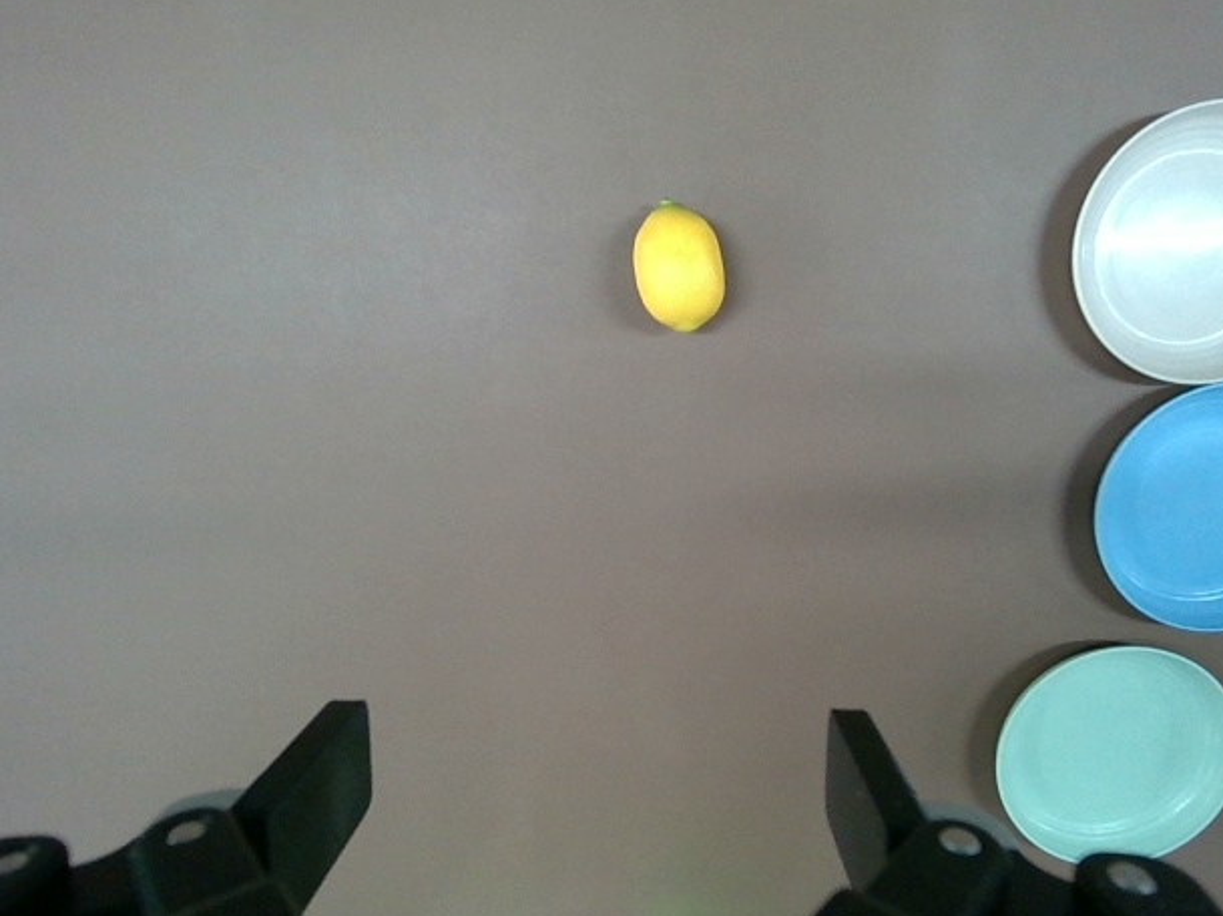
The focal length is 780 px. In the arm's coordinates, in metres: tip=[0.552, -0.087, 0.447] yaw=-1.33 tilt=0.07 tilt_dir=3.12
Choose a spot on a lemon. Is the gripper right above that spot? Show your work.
Lemon: at (675, 244)
Where the gripper would land: (647, 441)
Gap right in the image ≈ 0.023 m
Gap up in the image ≈ 0.143 m
Image right, in the arm's axes = (cos(yaw), sin(yaw)) = (cos(-1.33), sin(-1.33)) = (0.238, -0.971)
Image up, in the arm's axes = (-sin(yaw), cos(yaw)) = (0.971, 0.238)
Move = gap right × image right + gap up × image up = 0.023 × (0.238, -0.971) + 0.143 × (0.971, 0.238) = (0.144, 0.012) m
Target = tip + move = (0.552, -0.087) + (0.144, 0.012) = (0.696, -0.075) m
Distance to move = √(0.144² + 0.012²) = 0.144 m
Lined up (within 0.02 m)? 0.144 ≥ 0.02, so no
